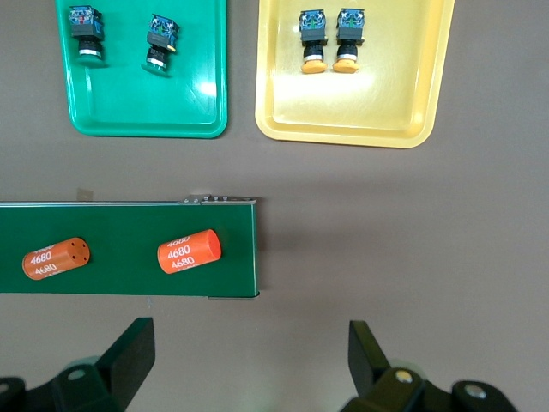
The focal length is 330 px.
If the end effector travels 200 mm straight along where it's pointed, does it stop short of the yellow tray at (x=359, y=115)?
yep
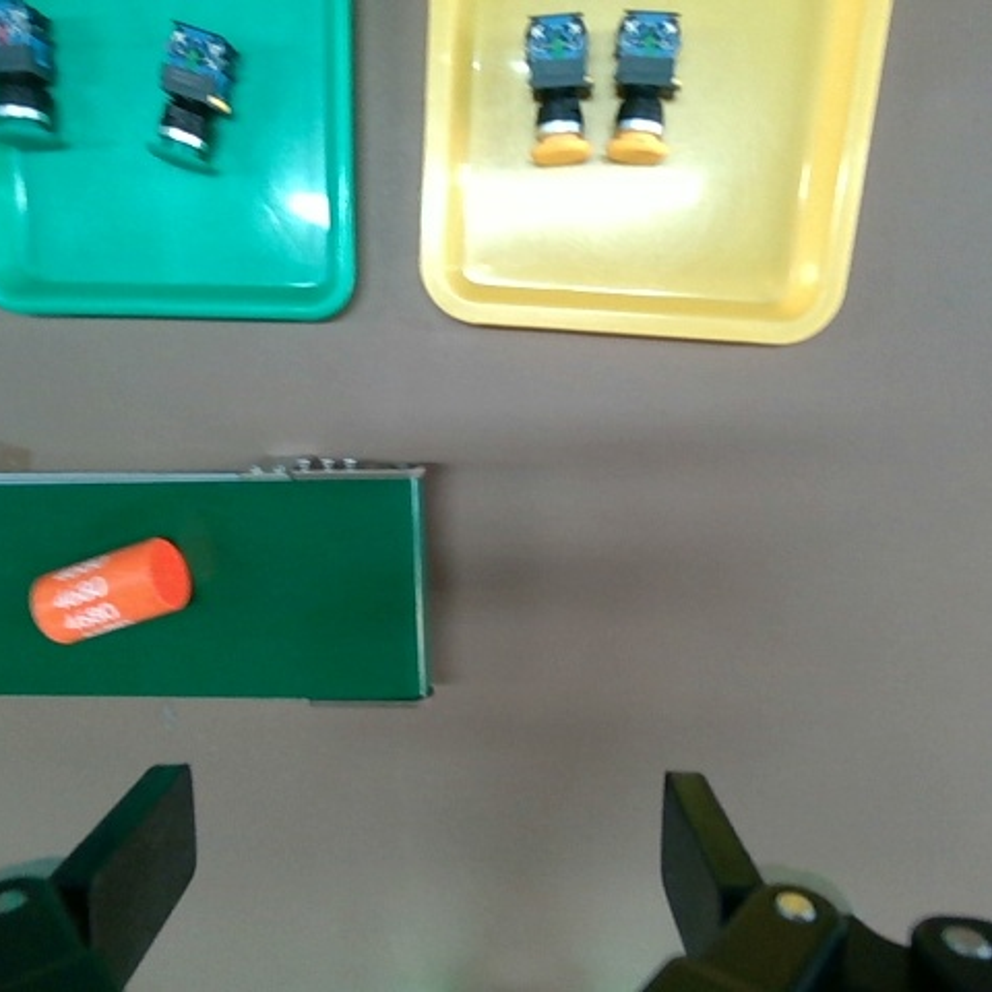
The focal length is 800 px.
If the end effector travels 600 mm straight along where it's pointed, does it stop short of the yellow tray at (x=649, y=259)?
nope
